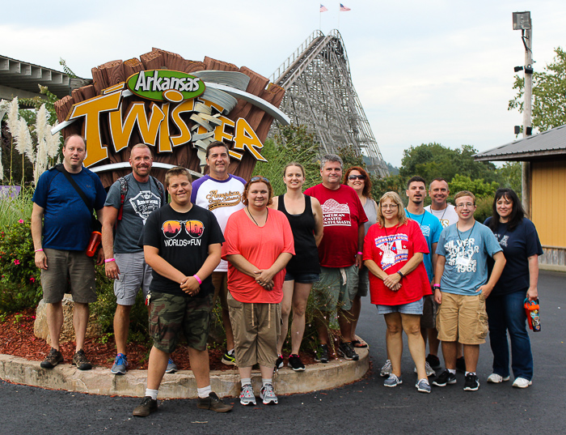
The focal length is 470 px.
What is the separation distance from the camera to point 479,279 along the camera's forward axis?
412 cm

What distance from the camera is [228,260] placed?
3721mm

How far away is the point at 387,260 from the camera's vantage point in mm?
4133

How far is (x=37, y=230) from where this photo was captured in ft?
12.8

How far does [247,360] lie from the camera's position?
145 inches

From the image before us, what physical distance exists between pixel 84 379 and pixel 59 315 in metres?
0.61

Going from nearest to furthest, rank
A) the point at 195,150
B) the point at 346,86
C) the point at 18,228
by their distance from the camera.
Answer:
the point at 18,228
the point at 195,150
the point at 346,86

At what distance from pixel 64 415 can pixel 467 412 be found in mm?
3008

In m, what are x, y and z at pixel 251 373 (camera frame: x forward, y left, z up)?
(3.97, 0.27, -1.32)

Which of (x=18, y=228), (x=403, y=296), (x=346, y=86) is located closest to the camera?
(x=403, y=296)

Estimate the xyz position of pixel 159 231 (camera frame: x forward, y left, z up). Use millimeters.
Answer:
(3408, 900, -100)

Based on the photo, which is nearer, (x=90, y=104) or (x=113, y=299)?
(x=113, y=299)

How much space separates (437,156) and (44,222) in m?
78.6

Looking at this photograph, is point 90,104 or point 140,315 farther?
point 90,104

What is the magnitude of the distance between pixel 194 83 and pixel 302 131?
860 cm

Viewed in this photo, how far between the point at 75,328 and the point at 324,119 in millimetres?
31671

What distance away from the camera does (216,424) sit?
3.29 meters

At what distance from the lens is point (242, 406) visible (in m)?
3.65

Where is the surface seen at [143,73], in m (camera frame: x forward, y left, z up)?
(5.82, 1.74, 1.79)

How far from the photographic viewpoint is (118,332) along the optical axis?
398cm

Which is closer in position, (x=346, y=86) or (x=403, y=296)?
(x=403, y=296)

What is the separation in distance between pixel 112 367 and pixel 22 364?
88 centimetres

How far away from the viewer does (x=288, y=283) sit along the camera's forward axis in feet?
13.3
